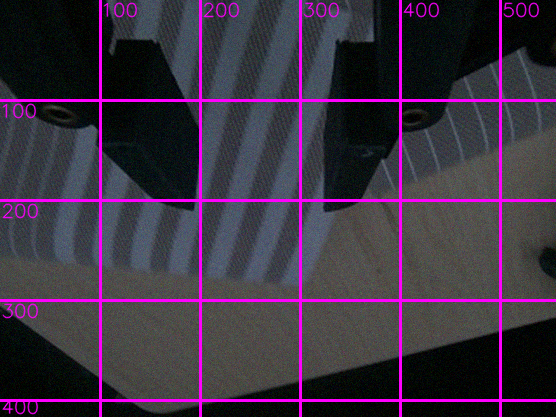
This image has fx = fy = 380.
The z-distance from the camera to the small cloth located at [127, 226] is 0.277 metres.
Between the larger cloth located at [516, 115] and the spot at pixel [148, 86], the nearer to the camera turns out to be the spot at pixel [148, 86].
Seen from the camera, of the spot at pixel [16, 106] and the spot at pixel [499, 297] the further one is the spot at pixel [499, 297].
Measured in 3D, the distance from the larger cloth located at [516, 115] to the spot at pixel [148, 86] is 0.193 metres.
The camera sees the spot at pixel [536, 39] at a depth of 0.052 metres.
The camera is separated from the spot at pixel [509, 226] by 0.264 metres.
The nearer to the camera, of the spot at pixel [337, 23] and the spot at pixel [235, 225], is the spot at pixel [337, 23].
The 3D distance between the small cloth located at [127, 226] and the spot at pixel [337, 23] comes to 0.195 metres.
